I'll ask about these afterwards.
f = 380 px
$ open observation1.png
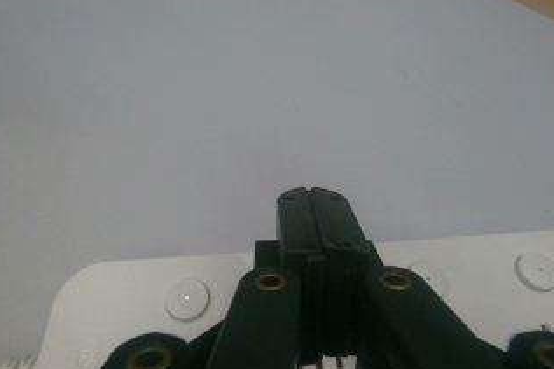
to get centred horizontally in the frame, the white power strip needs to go left.
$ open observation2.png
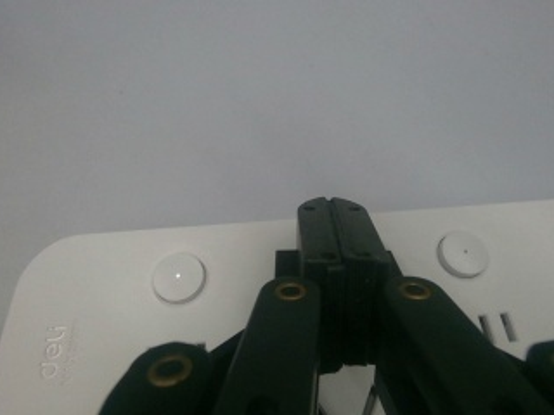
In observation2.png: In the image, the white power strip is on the right.
